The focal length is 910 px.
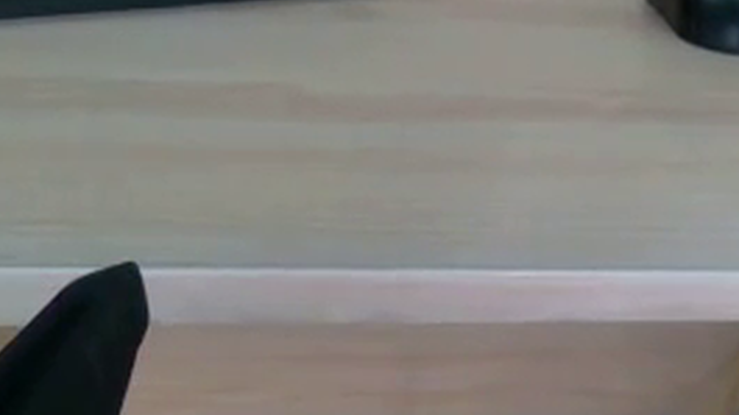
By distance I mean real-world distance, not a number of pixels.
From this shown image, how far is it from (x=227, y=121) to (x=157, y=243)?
8.5 centimetres

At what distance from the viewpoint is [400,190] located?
0.309 m

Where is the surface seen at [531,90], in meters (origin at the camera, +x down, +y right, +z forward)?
(-0.047, 0.067, 0.381)

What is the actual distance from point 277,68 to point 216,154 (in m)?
0.077

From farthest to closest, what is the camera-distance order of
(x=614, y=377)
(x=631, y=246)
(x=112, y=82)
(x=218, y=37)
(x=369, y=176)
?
1. (x=614, y=377)
2. (x=218, y=37)
3. (x=112, y=82)
4. (x=369, y=176)
5. (x=631, y=246)

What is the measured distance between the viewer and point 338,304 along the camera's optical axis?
269 mm

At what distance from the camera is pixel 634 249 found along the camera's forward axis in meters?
0.282

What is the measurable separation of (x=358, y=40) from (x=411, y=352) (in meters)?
0.497

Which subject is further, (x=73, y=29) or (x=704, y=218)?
(x=73, y=29)

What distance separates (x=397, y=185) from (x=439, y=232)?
0.032m

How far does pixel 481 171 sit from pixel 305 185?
62 mm

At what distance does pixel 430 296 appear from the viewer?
0.270m

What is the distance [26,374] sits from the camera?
0.329 feet

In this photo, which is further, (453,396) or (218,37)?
(453,396)

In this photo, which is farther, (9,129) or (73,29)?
(73,29)

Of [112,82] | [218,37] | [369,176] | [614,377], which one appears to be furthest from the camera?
[614,377]

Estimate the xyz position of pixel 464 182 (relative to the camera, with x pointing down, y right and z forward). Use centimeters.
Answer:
(-0.8, 3.3, 31.4)

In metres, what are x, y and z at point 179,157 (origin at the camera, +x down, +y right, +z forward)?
(-0.016, -0.064, 0.323)

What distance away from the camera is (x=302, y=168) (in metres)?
0.320

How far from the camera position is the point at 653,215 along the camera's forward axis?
29.9 centimetres

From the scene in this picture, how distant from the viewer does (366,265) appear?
10.58 inches

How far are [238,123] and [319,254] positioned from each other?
0.092m

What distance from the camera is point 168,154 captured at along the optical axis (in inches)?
12.80
